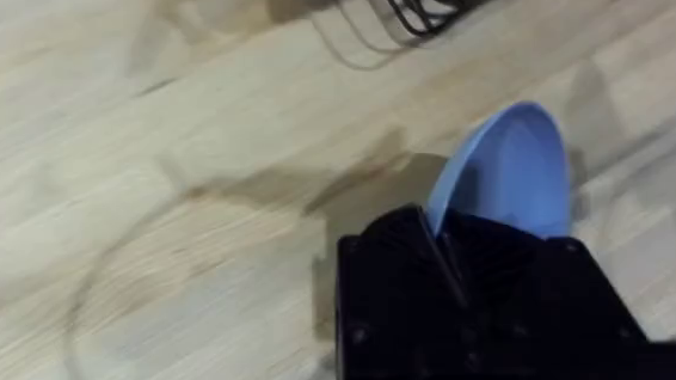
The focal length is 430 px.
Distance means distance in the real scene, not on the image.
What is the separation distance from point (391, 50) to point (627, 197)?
229mm

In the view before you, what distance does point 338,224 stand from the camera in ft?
1.08

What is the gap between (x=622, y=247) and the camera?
0.36m

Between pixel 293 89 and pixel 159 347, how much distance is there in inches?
8.33

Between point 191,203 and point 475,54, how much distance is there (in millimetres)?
255

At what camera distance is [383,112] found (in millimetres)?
343

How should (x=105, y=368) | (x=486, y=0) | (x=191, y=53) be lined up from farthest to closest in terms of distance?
(x=486, y=0), (x=191, y=53), (x=105, y=368)

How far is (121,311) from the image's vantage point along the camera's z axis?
0.30 metres

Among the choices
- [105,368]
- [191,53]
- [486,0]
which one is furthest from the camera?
[486,0]

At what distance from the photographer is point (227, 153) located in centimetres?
32.3

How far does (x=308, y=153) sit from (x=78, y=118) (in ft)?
0.55

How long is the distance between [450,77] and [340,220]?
147mm

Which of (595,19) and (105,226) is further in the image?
(595,19)

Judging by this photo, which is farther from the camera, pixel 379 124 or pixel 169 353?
pixel 379 124

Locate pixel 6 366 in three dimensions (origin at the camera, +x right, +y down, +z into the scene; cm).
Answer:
(-22.4, 11.9, 28.8)

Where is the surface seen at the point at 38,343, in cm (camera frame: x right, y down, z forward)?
(-20.4, 10.5, 29.2)

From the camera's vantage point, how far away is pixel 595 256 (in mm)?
354

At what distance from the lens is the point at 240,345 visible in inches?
12.23

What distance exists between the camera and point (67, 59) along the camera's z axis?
31.4 cm

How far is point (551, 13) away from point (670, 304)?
0.26m

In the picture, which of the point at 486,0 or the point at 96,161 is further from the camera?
the point at 486,0

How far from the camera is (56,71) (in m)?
0.31

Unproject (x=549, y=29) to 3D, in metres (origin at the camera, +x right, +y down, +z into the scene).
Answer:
(0.178, -0.135, 0.371)
